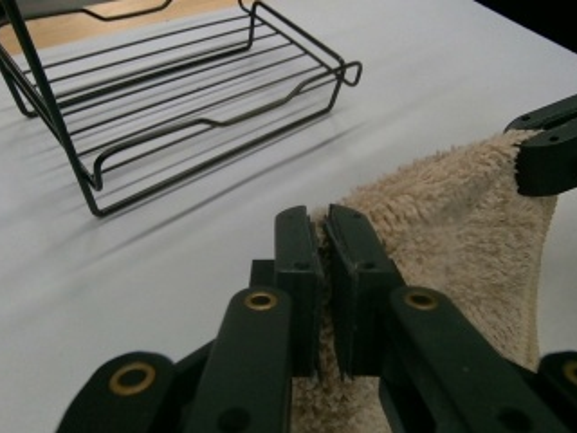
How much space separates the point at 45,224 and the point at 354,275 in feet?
0.662

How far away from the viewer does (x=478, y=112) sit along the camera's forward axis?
14.14 inches

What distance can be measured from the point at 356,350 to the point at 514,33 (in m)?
0.546

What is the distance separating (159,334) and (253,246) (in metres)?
0.071

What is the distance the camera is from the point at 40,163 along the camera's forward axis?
24.0 centimetres

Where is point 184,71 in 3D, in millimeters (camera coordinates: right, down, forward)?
(-87, -122, 326)

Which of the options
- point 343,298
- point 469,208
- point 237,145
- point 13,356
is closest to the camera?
point 343,298

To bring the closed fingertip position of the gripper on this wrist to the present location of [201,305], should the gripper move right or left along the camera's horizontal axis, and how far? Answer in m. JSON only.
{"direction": "left", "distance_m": 0.052}

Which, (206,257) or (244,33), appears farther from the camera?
(244,33)

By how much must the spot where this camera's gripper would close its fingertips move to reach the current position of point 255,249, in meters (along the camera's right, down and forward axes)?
(-0.026, 0.012, 0.113)

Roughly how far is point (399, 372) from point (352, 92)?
311mm

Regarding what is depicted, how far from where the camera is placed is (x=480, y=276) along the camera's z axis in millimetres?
138

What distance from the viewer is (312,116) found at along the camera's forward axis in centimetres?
31.3

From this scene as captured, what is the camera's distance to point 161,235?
222mm

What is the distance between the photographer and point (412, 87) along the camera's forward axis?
1.207 ft

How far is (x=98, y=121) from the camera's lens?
271 millimetres

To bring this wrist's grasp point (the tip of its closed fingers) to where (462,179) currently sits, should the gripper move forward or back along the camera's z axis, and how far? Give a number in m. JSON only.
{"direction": "forward", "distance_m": 0.019}

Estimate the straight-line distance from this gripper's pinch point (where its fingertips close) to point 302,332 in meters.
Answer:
0.039

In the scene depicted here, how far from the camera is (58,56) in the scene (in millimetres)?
312

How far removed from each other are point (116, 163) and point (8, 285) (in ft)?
0.316

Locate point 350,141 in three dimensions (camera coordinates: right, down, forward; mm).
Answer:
(48, -58, 303)

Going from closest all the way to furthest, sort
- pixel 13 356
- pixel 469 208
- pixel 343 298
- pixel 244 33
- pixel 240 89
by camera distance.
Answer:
pixel 343 298 → pixel 469 208 → pixel 13 356 → pixel 240 89 → pixel 244 33

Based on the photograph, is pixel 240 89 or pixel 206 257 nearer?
pixel 206 257

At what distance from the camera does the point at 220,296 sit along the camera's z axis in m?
0.205

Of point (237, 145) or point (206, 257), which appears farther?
point (237, 145)

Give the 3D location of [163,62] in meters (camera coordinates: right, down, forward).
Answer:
(-0.107, -0.131, 0.330)

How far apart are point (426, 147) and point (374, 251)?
0.256m
